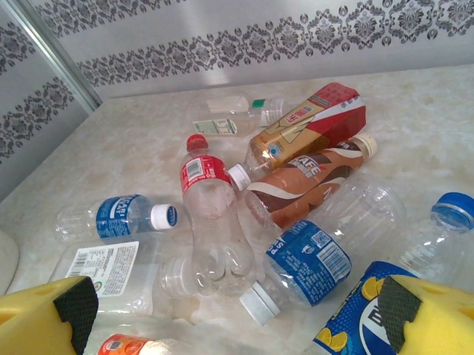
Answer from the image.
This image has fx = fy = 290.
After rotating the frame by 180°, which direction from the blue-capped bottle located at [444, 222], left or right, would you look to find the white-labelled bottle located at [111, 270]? Right.
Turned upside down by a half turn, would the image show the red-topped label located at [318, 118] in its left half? Yes.
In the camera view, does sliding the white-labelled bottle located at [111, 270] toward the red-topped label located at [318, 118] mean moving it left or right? Right.
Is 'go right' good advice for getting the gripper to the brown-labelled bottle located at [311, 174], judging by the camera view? Yes.
